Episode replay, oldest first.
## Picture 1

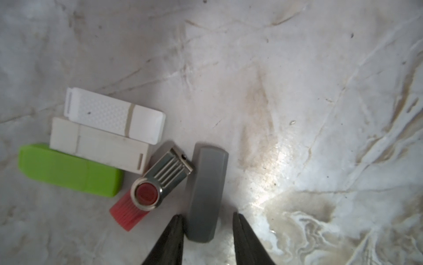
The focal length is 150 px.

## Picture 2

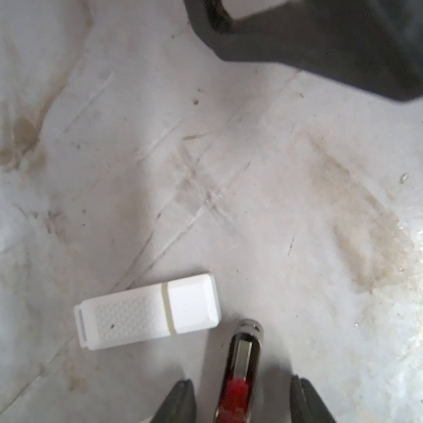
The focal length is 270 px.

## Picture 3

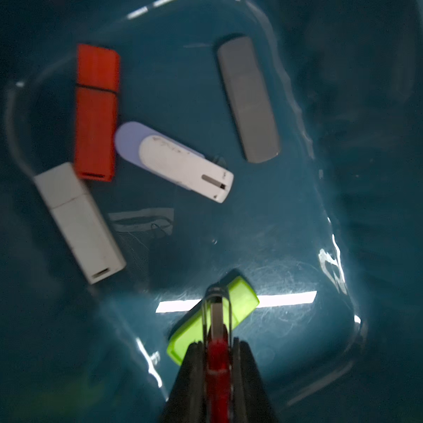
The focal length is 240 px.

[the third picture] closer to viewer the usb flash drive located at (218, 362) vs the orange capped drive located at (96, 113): The usb flash drive.
